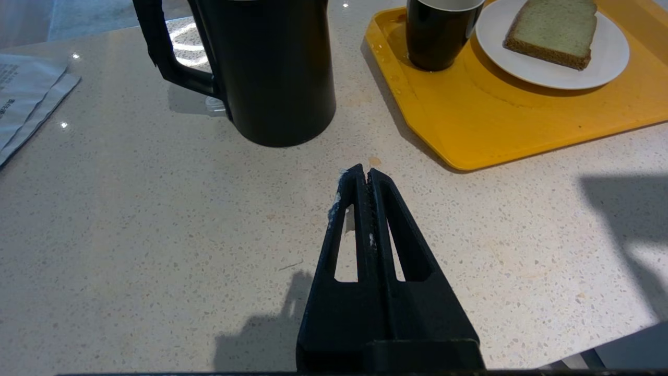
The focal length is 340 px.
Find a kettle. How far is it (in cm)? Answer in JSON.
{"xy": [271, 68], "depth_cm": 31.5}
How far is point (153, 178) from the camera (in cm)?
38.8
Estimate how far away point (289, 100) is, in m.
0.350
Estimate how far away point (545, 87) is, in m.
0.453
